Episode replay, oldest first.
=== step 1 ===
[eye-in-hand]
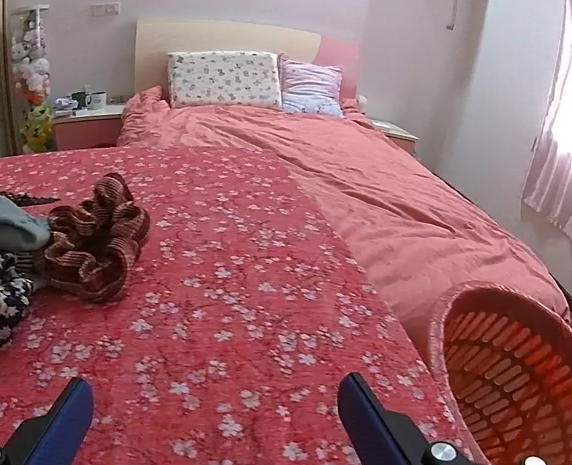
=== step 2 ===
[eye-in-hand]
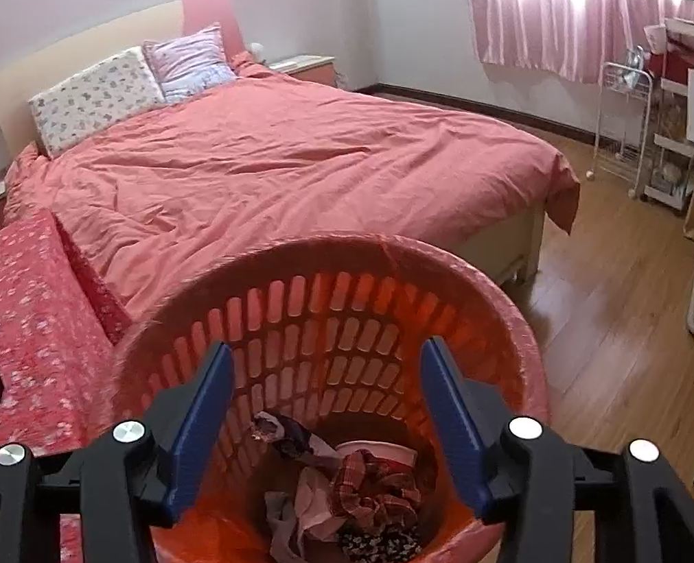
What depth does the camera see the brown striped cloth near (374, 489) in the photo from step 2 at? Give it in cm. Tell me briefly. It's roughly 35.1 cm from the lens.
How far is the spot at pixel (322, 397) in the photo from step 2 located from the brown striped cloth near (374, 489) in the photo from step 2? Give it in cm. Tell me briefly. Straight line: 10.6 cm.
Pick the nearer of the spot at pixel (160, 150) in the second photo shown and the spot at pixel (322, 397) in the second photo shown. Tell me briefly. The spot at pixel (322, 397) in the second photo shown sits closer.
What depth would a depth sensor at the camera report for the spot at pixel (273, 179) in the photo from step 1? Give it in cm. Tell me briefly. 43.9 cm from the camera.
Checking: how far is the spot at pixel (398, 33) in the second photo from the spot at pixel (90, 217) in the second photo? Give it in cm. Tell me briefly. I'd say 235.0 cm.
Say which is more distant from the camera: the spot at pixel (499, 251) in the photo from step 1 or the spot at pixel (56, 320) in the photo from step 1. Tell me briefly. The spot at pixel (499, 251) in the photo from step 1 is further.
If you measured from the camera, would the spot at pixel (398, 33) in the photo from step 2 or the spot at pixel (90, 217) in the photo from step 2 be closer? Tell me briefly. Going with the spot at pixel (90, 217) in the photo from step 2.
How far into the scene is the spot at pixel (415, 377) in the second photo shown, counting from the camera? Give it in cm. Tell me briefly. Close to 35.1 cm.
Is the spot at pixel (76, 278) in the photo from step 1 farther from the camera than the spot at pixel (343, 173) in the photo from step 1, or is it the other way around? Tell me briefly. The more distant is the spot at pixel (343, 173) in the photo from step 1.
